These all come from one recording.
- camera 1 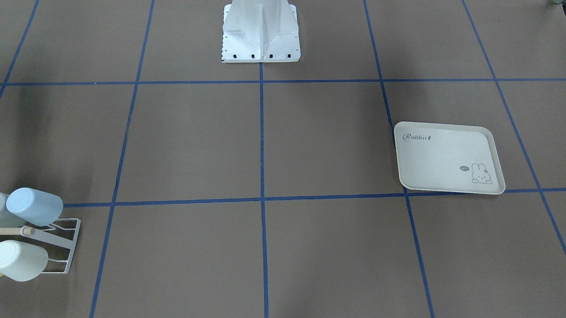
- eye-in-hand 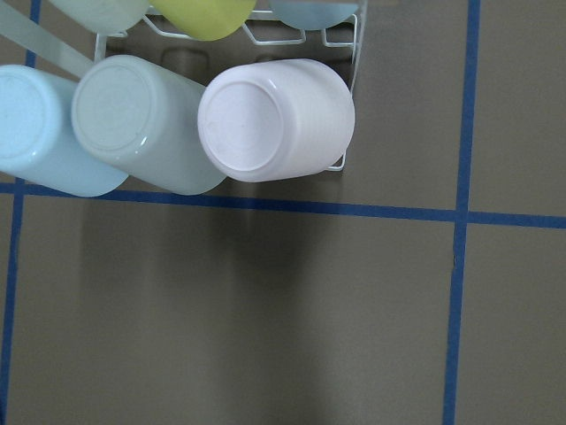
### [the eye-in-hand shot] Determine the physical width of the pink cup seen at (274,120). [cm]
5.9

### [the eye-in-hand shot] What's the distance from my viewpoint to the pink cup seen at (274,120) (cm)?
19.6

